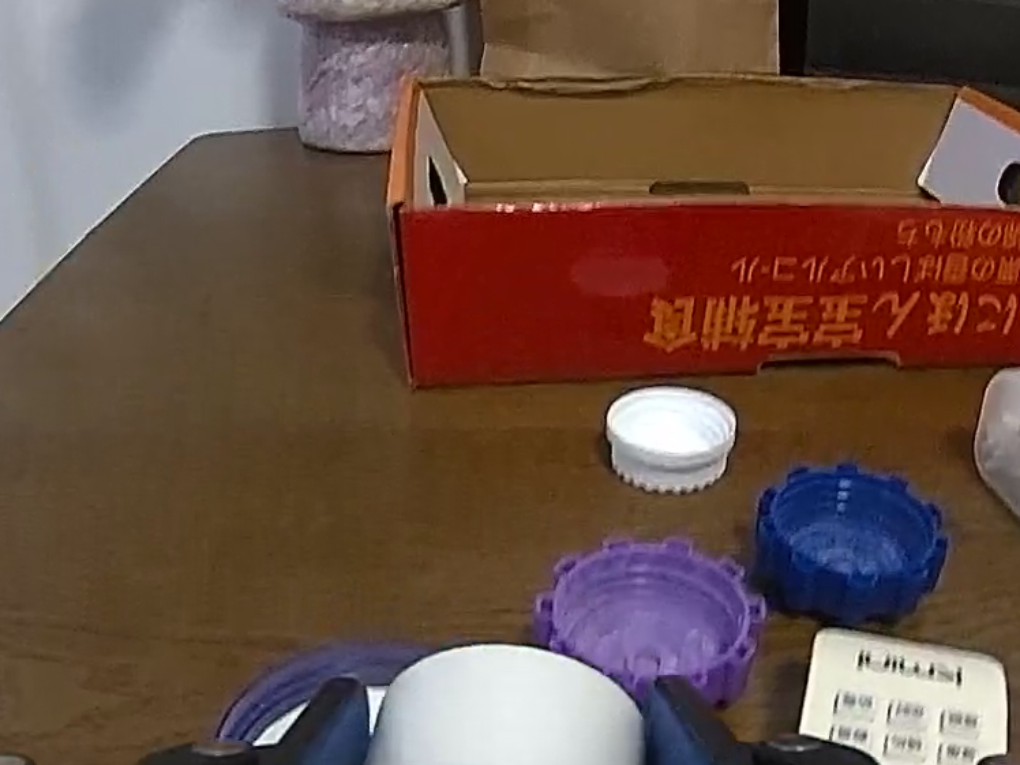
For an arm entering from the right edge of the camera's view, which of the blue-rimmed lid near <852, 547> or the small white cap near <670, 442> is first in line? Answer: the blue-rimmed lid
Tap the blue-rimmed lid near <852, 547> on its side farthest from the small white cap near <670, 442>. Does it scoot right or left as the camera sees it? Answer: left
